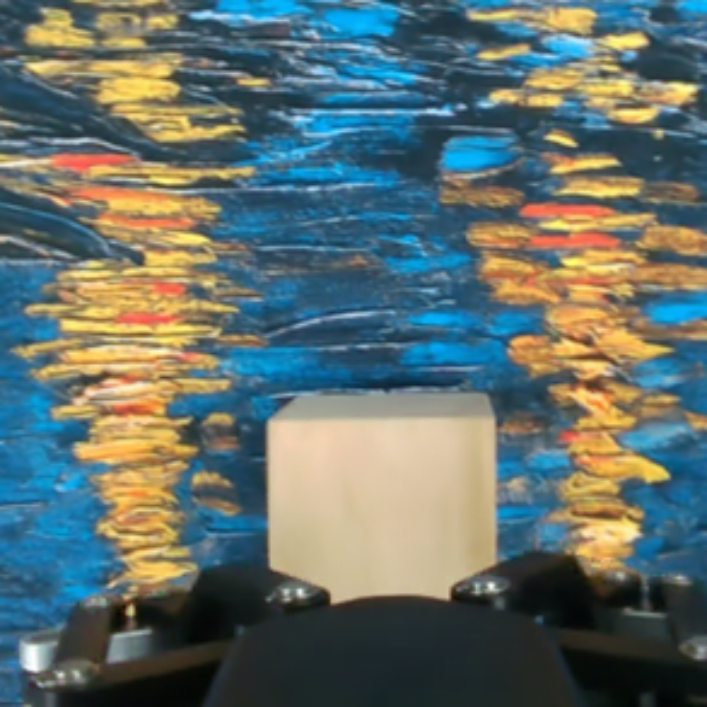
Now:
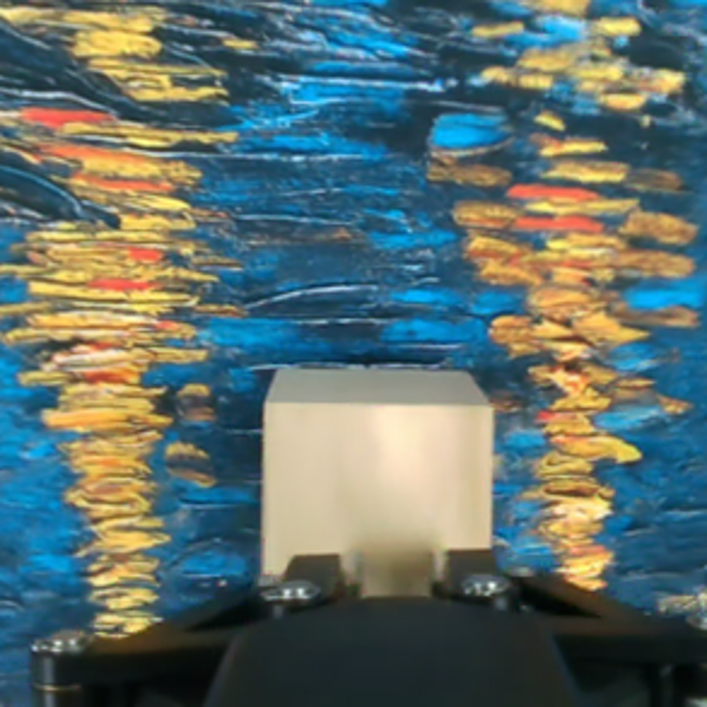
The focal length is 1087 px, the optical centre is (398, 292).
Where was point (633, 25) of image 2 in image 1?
[640, 39]
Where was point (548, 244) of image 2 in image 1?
[564, 262]
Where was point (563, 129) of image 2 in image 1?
[574, 146]
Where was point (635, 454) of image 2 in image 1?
[663, 474]
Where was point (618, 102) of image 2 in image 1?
[630, 116]
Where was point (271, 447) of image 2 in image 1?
[274, 473]
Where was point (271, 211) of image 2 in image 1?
[289, 241]
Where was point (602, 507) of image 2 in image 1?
[631, 530]
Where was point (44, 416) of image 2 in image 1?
[76, 449]
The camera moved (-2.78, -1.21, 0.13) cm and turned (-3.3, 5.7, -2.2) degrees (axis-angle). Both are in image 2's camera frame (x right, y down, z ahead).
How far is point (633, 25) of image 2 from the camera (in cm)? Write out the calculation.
Same point in image 1: (640, 39)
Lens distortion: small
With the camera's turn undone = (640, 39) rotated by (3.3, -5.7, 2.2) degrees = (542, -15)
Shift in x = 542 - 633 = -91 px
Pixels from centre = 542 - 398 = 144 px
Depth = (focal length * move right - pixels from centre * move ahead) / shift = (1087 * (-2.78) - 144 * 0.13) / (-91) = (-3021.86 - 18.72) / (-91) = -3040.58 / (-91) = 33.4 cm
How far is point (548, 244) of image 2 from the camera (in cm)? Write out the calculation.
Same point in image 1: (564, 262)
Lens distortion: small
With the camera's turn undone = (564, 262) rotated by (3.3, -5.7, 2.2) degrees = (457, 204)
Shift in x = 457 - 548 = -91 px
Pixels from centre = 457 - 398 = 59 px
Depth = (focal length * move right - pixels from centre * move ahead) / shift = (1087 * (-2.78) - 59 * 0.13) / (-91) = (-3021.86 - 7.67) / (-91) = -3029.53 / (-91) = 33.3 cm
